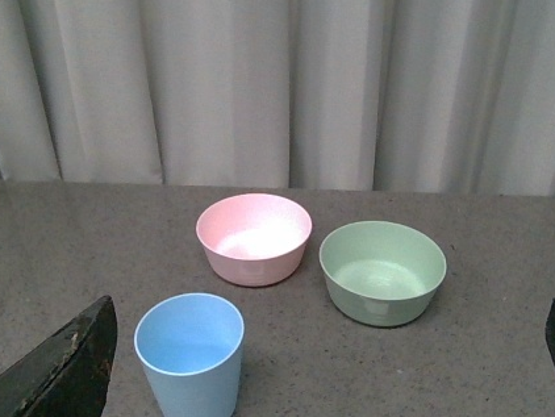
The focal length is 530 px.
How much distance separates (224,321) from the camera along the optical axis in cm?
40.2

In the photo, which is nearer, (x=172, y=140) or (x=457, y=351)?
(x=457, y=351)

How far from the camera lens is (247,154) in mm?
683

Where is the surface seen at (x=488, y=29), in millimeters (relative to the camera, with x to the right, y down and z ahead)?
(251, -213, 614)

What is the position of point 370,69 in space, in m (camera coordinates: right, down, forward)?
(0.110, -0.166, 0.615)

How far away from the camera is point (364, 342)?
47.2cm

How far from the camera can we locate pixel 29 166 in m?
0.72

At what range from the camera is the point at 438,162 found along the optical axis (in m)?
0.69

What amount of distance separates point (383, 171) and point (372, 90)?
133 mm

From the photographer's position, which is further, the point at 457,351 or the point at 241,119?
the point at 241,119

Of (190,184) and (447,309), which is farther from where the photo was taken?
(190,184)

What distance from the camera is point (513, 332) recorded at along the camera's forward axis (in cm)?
48.1

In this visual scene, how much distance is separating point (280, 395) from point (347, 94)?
0.37 meters

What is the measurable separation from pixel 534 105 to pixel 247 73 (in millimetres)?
362

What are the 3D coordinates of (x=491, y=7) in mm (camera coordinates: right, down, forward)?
(248, -234, 597)

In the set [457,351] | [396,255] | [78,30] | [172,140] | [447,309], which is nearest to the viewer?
[457,351]

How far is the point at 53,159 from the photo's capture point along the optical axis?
2.367 feet

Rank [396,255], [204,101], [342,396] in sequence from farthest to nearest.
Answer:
[204,101]
[396,255]
[342,396]

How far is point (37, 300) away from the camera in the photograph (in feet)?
1.71

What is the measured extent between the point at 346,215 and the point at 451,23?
257 millimetres

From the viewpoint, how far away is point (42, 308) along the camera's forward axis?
1.682 feet

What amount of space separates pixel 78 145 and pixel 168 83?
0.16 m

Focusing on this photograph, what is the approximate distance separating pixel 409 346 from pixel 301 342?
3.76 inches
